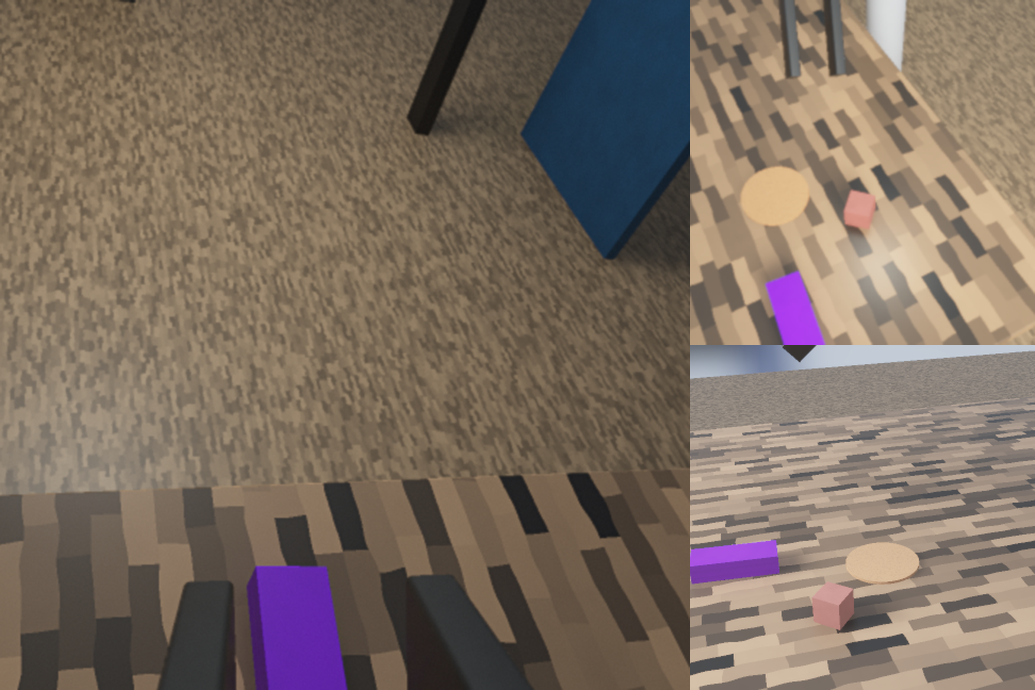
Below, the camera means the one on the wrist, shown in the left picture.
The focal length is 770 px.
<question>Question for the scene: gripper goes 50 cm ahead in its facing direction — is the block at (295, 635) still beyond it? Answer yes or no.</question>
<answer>no</answer>
